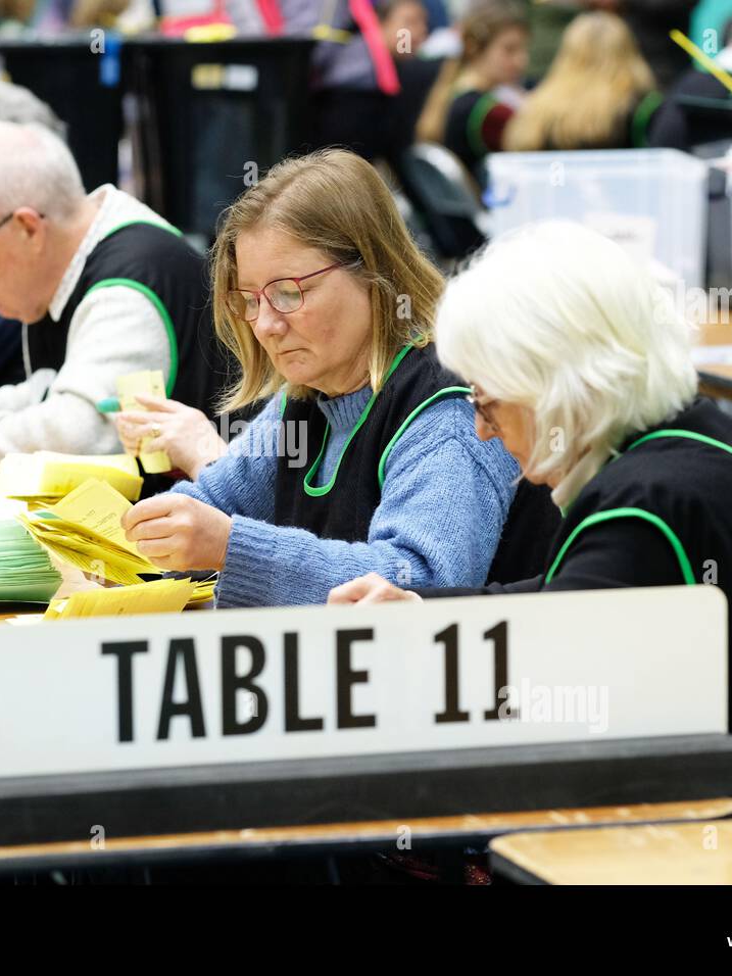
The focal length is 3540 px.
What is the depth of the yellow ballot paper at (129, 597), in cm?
449.6
